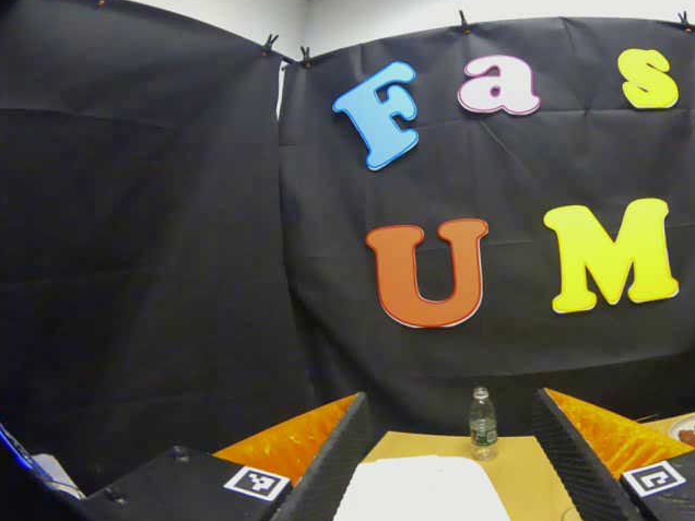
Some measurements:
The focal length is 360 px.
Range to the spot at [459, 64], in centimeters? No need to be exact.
82
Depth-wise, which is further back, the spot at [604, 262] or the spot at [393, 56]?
spot at [393, 56]
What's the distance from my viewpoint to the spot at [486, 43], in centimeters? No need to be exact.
78
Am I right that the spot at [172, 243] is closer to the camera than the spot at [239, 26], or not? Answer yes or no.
Yes.
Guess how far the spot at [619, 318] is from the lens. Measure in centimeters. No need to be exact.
60
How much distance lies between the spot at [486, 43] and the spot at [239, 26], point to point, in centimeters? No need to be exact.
94
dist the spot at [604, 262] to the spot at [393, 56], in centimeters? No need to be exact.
90
